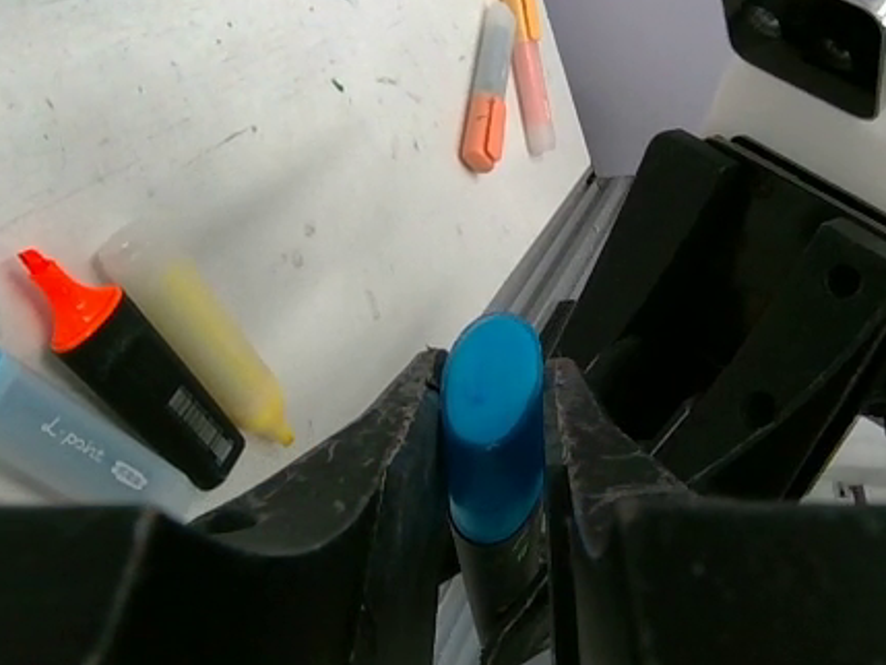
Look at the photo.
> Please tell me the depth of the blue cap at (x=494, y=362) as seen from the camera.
5.2 inches.
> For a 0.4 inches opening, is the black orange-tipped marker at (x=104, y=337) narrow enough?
No.
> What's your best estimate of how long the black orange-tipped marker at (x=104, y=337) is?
3.9 inches.
